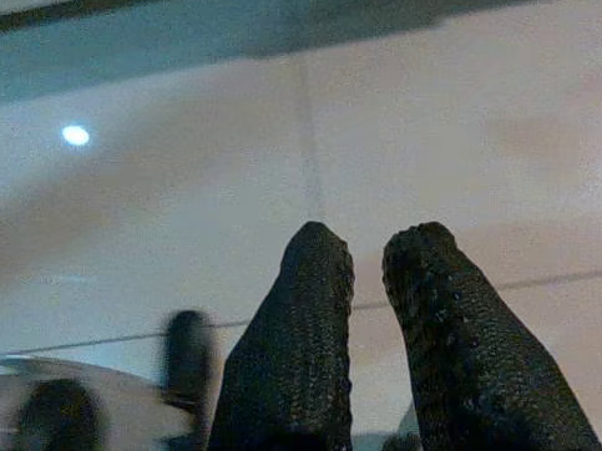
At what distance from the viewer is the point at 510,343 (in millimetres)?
65

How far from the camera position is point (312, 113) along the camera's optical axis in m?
0.669

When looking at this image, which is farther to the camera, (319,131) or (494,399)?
(319,131)

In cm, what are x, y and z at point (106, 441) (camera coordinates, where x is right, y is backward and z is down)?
(-13.2, -35.7, 14.7)

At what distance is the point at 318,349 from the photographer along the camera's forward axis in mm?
66

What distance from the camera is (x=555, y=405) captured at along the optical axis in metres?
0.060

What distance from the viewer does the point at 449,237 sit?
0.296ft

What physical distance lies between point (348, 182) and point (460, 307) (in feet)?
1.900

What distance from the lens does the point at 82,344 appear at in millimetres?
690

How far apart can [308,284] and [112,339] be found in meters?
0.669

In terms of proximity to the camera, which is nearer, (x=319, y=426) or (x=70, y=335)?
(x=319, y=426)

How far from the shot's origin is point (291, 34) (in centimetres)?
69.2

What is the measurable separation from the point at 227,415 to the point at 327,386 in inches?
0.51

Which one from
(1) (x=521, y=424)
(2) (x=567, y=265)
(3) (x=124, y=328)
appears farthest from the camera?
(3) (x=124, y=328)

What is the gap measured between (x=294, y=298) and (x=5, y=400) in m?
0.300

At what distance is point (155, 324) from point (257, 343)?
63.9cm

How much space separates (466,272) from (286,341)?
0.103 ft

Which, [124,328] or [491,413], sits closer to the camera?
[491,413]

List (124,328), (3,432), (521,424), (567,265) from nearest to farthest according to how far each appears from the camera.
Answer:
(521,424), (3,432), (567,265), (124,328)

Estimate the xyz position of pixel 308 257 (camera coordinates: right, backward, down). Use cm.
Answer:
(0.1, -8.4, 0.5)

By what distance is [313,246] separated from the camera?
0.088m

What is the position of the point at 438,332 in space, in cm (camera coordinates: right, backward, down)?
(1.9, -7.1, 1.5)

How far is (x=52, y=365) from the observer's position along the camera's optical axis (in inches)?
14.25
